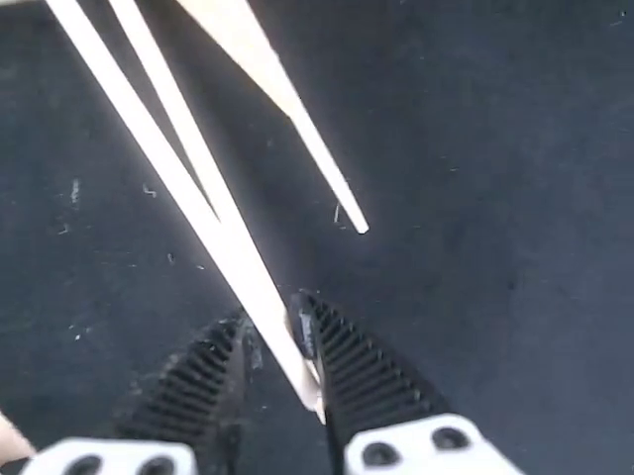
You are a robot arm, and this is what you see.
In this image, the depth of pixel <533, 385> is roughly 9 in.
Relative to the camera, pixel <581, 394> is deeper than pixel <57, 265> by 4 in.
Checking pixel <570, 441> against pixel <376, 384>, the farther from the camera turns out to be pixel <570, 441>.
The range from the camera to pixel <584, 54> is 7 in.
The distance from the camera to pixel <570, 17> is 7 in.
